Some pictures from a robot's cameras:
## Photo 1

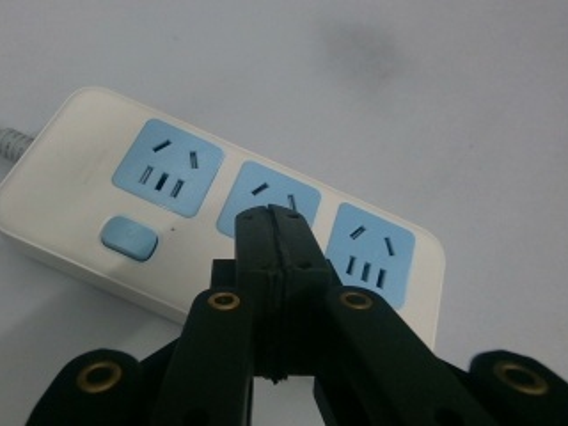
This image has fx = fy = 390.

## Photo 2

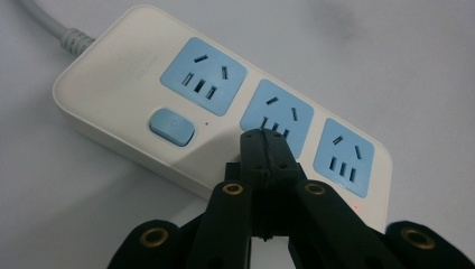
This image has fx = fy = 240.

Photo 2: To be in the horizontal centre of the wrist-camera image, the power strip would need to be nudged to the right.
